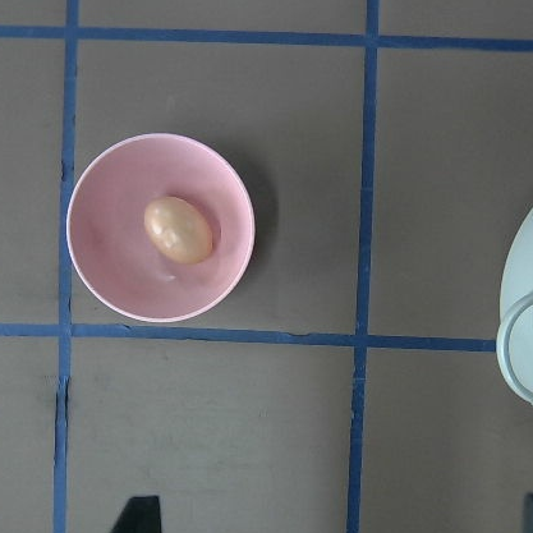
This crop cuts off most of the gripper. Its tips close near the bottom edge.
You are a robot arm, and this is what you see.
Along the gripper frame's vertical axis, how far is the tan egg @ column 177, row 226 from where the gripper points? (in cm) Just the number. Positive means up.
7.9
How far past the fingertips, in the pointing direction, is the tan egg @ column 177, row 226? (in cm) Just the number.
30.5
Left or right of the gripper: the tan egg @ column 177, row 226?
left
